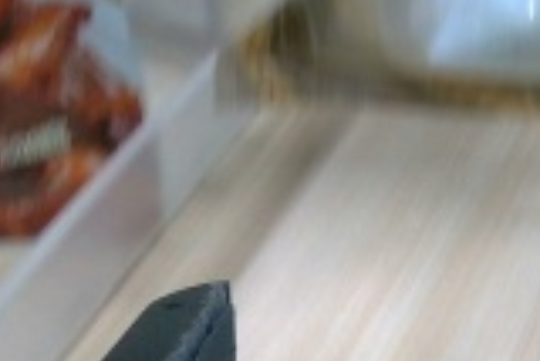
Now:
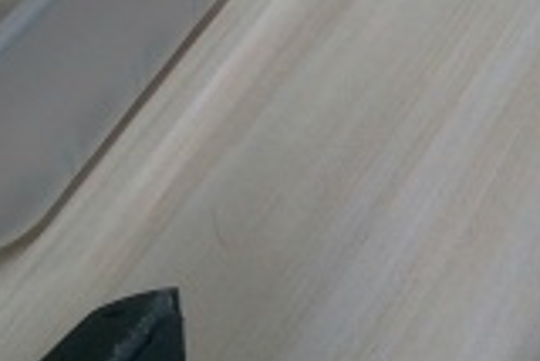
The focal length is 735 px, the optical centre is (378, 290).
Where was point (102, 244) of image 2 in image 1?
out of view
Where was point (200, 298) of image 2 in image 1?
out of view
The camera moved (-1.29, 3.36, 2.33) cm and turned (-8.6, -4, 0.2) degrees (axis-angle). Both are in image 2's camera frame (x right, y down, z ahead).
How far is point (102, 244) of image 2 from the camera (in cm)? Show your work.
Match in image 1: out of view, so can't triangulate
Depth by eye: about 15.5 cm
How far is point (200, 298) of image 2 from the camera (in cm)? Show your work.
Match in image 1: out of view, so can't triangulate
Depth by eye: about 15.0 cm
